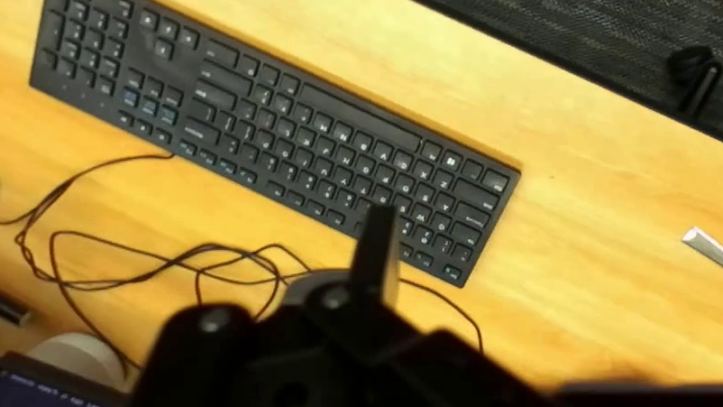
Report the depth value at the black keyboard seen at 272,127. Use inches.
23.7

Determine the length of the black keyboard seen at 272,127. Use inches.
18.3

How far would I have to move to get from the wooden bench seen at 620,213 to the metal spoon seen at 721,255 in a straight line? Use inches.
3.6

